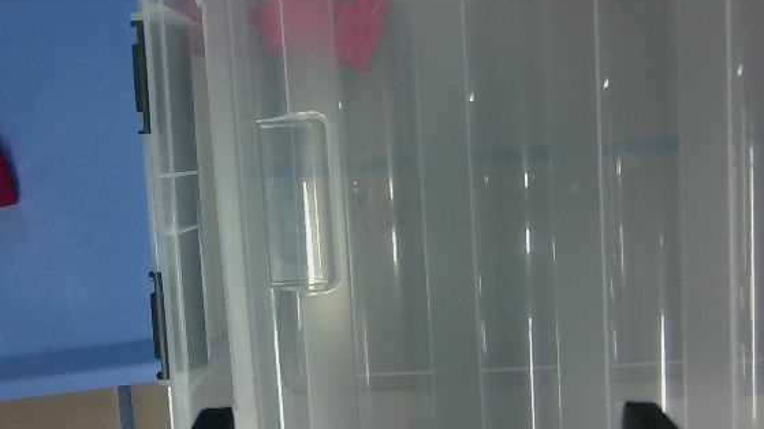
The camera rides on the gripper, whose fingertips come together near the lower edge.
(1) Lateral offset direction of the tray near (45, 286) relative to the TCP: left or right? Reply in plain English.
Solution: I'm going with left.
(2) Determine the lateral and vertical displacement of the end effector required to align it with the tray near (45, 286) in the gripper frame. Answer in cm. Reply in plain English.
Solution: You'd move 26.4cm to the left and 5.0cm down.
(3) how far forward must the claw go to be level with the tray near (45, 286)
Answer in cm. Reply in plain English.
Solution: 31.2cm or so.
